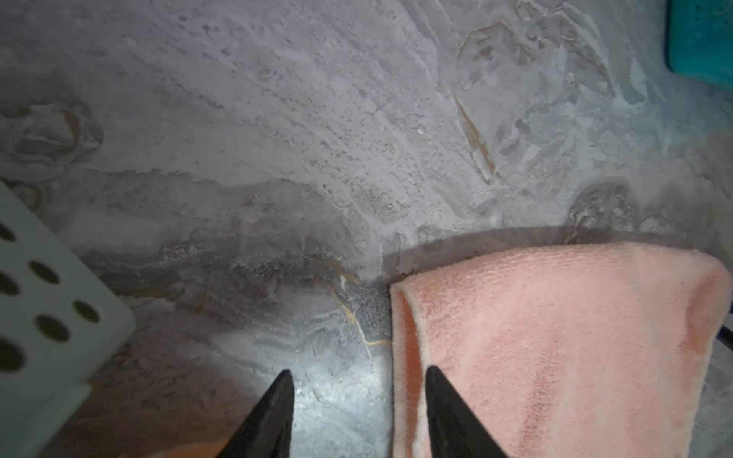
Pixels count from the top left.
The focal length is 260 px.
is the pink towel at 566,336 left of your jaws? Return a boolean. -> False
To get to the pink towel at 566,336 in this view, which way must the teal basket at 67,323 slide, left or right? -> right
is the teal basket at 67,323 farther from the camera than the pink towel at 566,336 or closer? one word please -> closer
